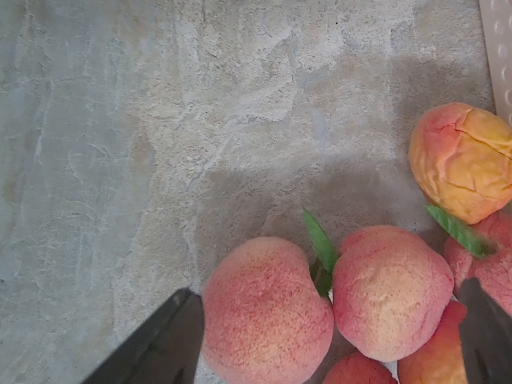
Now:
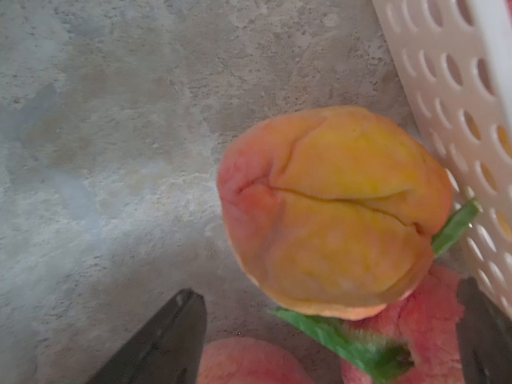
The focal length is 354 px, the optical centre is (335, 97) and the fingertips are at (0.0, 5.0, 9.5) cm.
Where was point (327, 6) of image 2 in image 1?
[464, 64]
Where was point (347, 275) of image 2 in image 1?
[487, 176]
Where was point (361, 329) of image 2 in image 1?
[471, 227]
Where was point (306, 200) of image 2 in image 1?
[472, 137]
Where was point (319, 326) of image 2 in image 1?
[450, 218]
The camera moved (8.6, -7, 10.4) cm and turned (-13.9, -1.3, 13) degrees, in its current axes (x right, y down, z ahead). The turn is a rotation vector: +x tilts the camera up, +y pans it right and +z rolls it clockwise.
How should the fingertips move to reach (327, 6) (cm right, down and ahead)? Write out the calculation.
In image 1: (464, 64)
Lens distortion: small
Corrected for the turn = (464, 64) rotated by (13.9, 1.3, -13) degrees = (460, -59)
Disparity in x = 460 - 327 = 133 px
Pixels from centre = 460 - 335 = 125 px
Depth = (focal length × move right - pixels from centre × move ahead) / disparity = (354 × 8.6 - 125 × 10.4) / 133 = (3044.4 - 1300) / 133 = 1744.4 / 133 = 13.1 cm
Right of the camera ≈ -0.3 cm
Down from the camera ≈ -3.2 cm
From the fingertips = (right, down, depth) - fingertips = (-0.3, -3.2, 13.1) - (0.0, 5.0, 9.5) = (-0.3, -8.2, 3.6) cm
Between the fingers? no
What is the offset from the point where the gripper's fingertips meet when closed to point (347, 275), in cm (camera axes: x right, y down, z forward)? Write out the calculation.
In image 1: (487, 176)
Lens distortion: small
Corrected for the turn = (487, 176) rotated by (13.9, 1.3, -13) degrees = (499, 53)
Disparity in y = 53 - 275 = -222 px
Pixels from centre = 53 - 97 = -44 px
Depth = (focal length × move down - pixels from centre × move ahead) / disparity = (354 × (-7) - (-44) × 10.4) / (-222) = (-2478 - (-457.6)) / (-222) = -2020.4 / (-222) = 9.1 cm
Right of the camera ≈ 0.3 cm
Down from the camera ≈ 4.3 cm
From the fingertips = (right, down, depth) - fingertips = (0.3, 4.3, 9.1) - (0.0, 5.0, 9.5) = (0.3, -0.7, -0.4) cm
Between the fingers? yes
